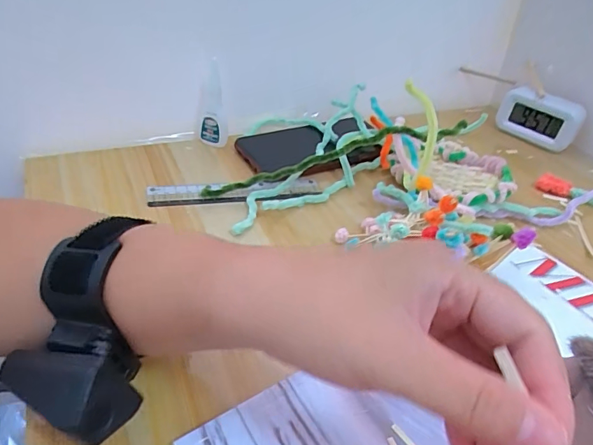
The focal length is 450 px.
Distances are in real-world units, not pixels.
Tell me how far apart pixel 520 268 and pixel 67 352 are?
32.8 centimetres

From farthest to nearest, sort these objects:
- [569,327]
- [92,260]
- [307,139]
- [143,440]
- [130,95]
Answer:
[307,139] > [130,95] > [569,327] > [143,440] > [92,260]

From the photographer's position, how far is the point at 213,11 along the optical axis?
310 mm

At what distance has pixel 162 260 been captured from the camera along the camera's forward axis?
186 mm

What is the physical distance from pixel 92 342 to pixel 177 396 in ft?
0.230

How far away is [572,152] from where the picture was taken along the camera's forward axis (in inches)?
21.25

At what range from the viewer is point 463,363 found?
0.152 meters

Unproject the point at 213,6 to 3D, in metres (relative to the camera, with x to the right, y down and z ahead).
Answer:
(-0.056, -0.145, 0.298)

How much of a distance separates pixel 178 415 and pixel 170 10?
0.259 m

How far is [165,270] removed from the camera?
0.607 feet

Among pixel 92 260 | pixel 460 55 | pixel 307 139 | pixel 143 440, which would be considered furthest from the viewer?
pixel 460 55

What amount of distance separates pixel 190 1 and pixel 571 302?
0.341 metres

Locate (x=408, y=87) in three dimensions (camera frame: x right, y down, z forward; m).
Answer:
(0.087, -0.107, 0.359)

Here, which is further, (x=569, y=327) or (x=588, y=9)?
(x=588, y=9)

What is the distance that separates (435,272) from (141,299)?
0.399 ft

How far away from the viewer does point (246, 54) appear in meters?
0.424

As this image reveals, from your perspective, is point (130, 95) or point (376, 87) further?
point (376, 87)

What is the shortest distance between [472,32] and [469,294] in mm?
494

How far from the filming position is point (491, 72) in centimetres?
61.6

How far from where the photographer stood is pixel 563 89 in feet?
1.897

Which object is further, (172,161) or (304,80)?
(304,80)

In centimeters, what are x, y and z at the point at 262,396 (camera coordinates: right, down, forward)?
(-2.0, 9.7, 24.9)

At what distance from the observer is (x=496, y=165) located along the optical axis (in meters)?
0.442
